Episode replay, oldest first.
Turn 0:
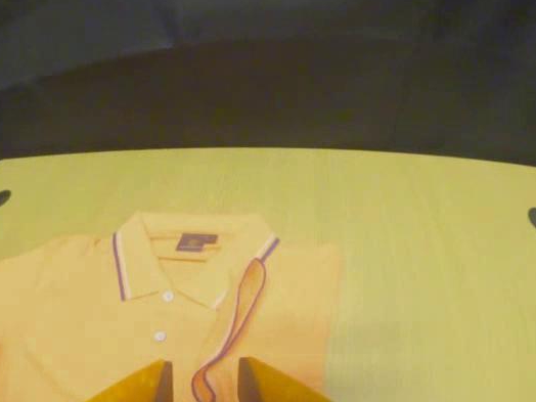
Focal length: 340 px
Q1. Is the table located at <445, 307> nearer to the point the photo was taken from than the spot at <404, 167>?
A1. Yes

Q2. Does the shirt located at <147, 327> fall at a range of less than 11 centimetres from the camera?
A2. No

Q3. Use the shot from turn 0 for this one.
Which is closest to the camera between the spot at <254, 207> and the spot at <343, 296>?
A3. spot at <343, 296>

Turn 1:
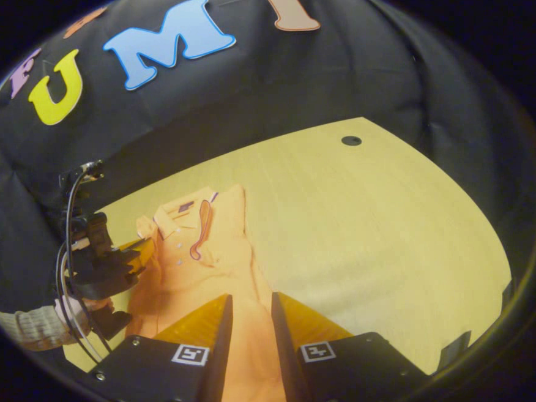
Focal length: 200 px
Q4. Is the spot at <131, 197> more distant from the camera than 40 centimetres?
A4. Yes

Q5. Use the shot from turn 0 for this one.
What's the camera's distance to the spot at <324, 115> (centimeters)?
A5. 46.8

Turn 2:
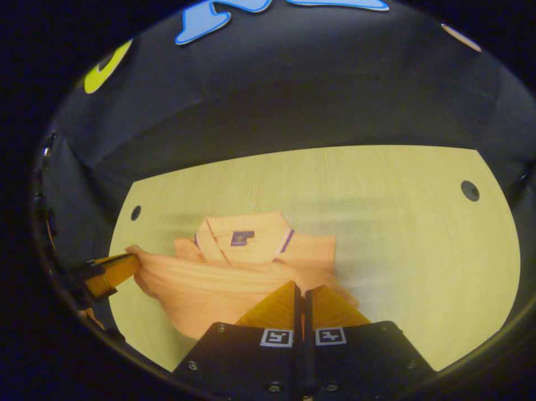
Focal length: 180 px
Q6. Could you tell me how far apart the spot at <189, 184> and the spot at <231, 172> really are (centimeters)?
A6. 12.8

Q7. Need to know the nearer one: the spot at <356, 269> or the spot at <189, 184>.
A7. spot at <356, 269>

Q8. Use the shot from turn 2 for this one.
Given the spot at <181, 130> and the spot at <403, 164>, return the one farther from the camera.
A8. spot at <181, 130>

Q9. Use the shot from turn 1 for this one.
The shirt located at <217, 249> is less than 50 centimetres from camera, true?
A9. Yes

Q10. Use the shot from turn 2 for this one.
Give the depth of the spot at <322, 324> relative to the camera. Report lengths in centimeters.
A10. 7.0

